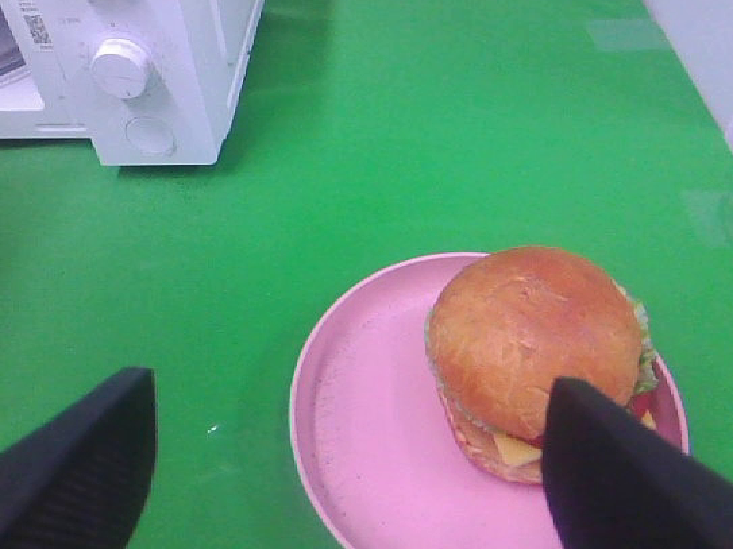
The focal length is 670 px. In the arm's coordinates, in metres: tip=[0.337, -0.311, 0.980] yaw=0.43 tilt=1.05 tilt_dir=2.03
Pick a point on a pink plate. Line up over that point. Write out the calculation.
Pink plate: pixel (432, 524)
Spot straight below the gripper: below the picture
Error right in the picture: about 0.032 m
Error up in the picture: about 0.053 m
Picture right, in the arm's axes = (cos(yaw), sin(yaw)) = (cos(0.43), sin(0.43)) = (0.909, 0.417)
Picture up, in the arm's axes = (-sin(yaw), cos(yaw)) = (-0.417, 0.909)
Move = error right * picture right + error up * picture up = 0.032 * (0.909, 0.417) + 0.053 * (-0.417, 0.909) = (0.007, 0.062) m
Goal = tip + move = (0.337, -0.311) + (0.007, 0.062) = (0.344, -0.249) m
Distance to move = sqrt(0.007^2 + 0.062^2) = 0.062 m
Lined up before moving (within 0.02 m)? 0.062 >= 0.02, so no
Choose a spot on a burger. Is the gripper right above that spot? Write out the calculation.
Burger: pixel (528, 316)
Spot straight below the gripper: below the picture
Error right in the picture: about 0.076 m
Error up in the picture: about 0.118 m
Picture right, in the arm's axes = (cos(yaw), sin(yaw)) = (cos(0.43), sin(0.43)) = (0.909, 0.417)
Picture up, in the arm's axes = (-sin(yaw), cos(yaw)) = (-0.417, 0.909)
Move = error right * picture right + error up * picture up = 0.076 * (0.909, 0.417) + 0.118 * (-0.417, 0.909) = (0.020, 0.139) m
Goal = tip + move = (0.337, -0.311) + (0.020, 0.139) = (0.357, -0.172) m
Distance to move = sqrt(0.020^2 + 0.139^2) = 0.140 m
Lined up (within 0.02 m)? 0.140 >= 0.02, so no
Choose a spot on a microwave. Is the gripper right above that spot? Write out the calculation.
Microwave: pixel (108, 45)
Spot straight below the gripper: below the picture
Error right in the picture: about -0.165 m
Error up in the picture: about 0.335 m
Picture right, in the arm's axes = (cos(yaw), sin(yaw)) = (cos(0.43), sin(0.43)) = (0.909, 0.417)
Picture up, in the arm's axes = (-sin(yaw), cos(yaw)) = (-0.417, 0.909)
Move = error right * picture right + error up * picture up = -0.165 * (0.909, 0.417) + 0.335 * (-0.417, 0.909) = (-0.290, 0.236) m
Goal = tip + move = (0.337, -0.311) + (-0.290, 0.236) = (0.047, -0.075) m
Distance to move = sqrt((-0.290)^2 + 0.236^2) = 0.374 m
Lined up (within 0.02 m)? 0.374 >= 0.02, so no
